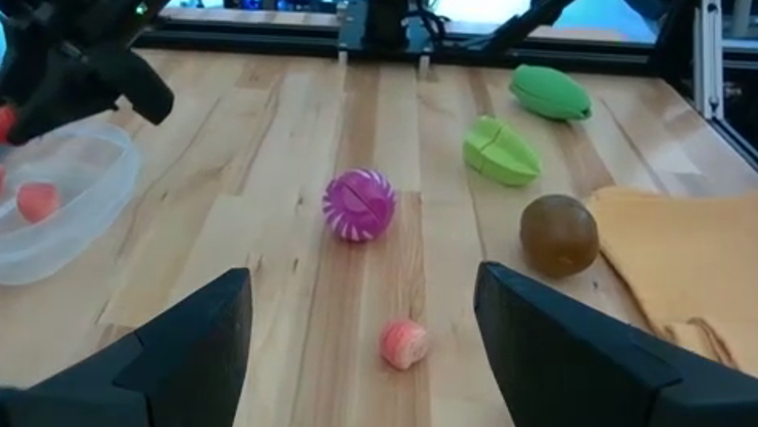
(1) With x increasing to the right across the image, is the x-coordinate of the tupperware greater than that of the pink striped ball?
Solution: no
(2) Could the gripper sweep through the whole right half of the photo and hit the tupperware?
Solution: no
